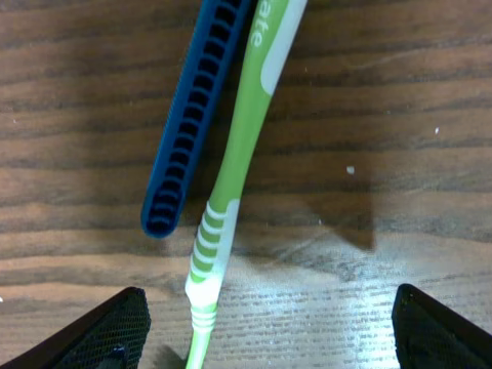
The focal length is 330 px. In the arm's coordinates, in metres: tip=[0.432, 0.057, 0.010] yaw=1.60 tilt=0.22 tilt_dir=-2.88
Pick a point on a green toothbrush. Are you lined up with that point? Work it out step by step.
Green toothbrush: at (278, 14)
Where the gripper would land: (262, 269)
Error right in the image ≈ 0.003 m
Error up in the image ≈ 0.077 m
Image right, in the arm's axes = (cos(yaw), sin(yaw)) = (cos(1.60), sin(1.60)) = (-0.029, 1.000)
Image up, in the arm's axes = (-sin(yaw), cos(yaw)) = (-1.000, -0.029)
Move = error right × image right + error up × image up = 0.003 × (-0.029, 1.000) + 0.077 × (-1.000, -0.029) = (-0.077, 0.001) m
Target = tip + move = (0.432, 0.057) + (-0.077, 0.001) = (0.355, 0.058) m
Length of the move = √((-0.077)² + 0.001²) = 0.077 m
Lined up (within 0.02 m)? 0.077 ≥ 0.02, so no
